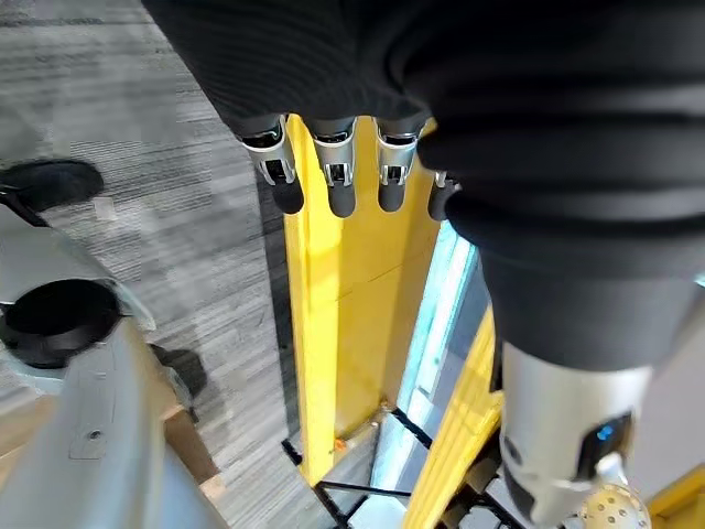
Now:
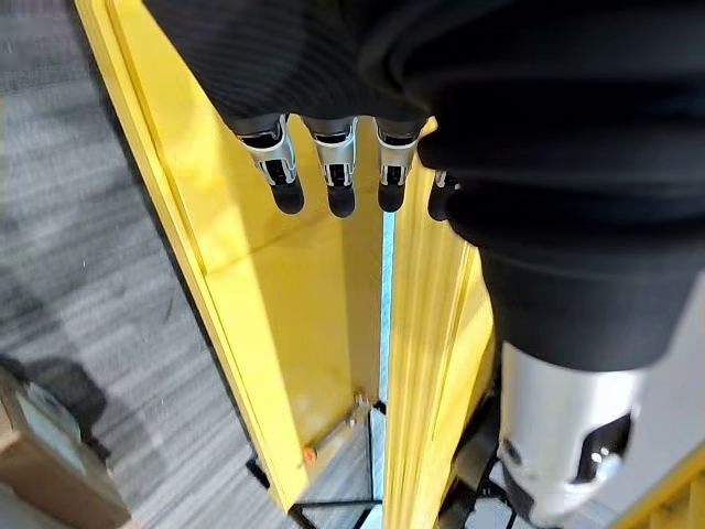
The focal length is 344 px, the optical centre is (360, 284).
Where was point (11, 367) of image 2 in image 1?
[159, 354]
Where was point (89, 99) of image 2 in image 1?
[248, 180]
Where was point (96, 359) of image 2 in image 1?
[208, 352]
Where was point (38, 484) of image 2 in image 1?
[183, 441]
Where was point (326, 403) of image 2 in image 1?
[358, 406]
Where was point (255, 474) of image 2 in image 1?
[288, 451]
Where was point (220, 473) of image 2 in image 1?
[262, 446]
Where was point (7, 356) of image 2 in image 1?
[159, 346]
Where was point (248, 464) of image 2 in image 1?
[283, 443]
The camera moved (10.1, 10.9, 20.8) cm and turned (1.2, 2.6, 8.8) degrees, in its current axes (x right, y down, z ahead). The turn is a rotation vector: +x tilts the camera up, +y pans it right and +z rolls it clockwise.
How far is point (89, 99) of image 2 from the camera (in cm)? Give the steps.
Same point in image 1: (248, 180)
Lens distortion: small
With the camera's turn undone = (248, 180) rotated by (-1.2, -2.6, -8.8) degrees = (217, 206)
Parallax in x = 217 - 89 = 128 px
Pixels from centre = 217 - 360 = -143 px
Depth = (focal length × move right - pixels from centre × move ahead) / parallax = (344 × 10.1 - (-143) × 20.8) / 128 = (3474.4 - (-2974.4)) / 128 = 6448.8 / 128 = 50.4 cm
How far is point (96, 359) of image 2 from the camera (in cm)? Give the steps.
Same point in image 1: (208, 352)
Lens distortion: small
With the camera's turn undone = (208, 352) rotated by (-1.2, -2.6, -8.8) degrees = (201, 385)
Parallax in x = 201 - 96 = 105 px
Pixels from centre = 201 - 360 = -159 px
Depth = (focal length × move right - pixels from centre × move ahead) / parallax = (344 × 10.1 - (-159) × 20.8) / 105 = (3474.4 - (-3307.2)) / 105 = 6781.6 / 105 = 64.6 cm
